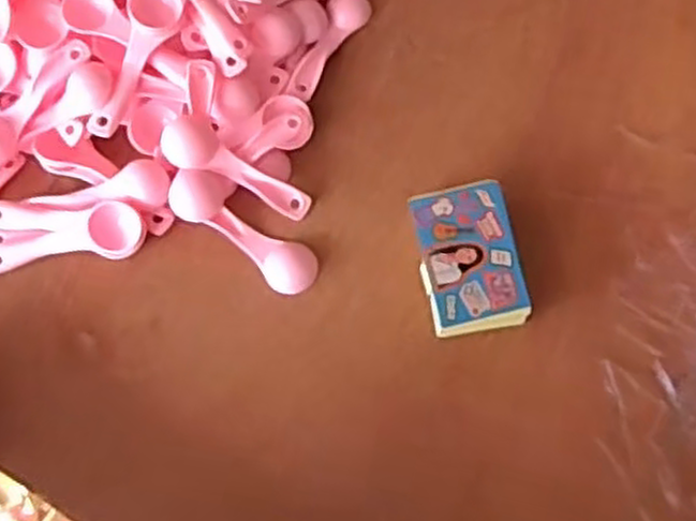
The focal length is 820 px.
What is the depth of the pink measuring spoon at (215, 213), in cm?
57.3
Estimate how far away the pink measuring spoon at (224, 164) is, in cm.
57.8
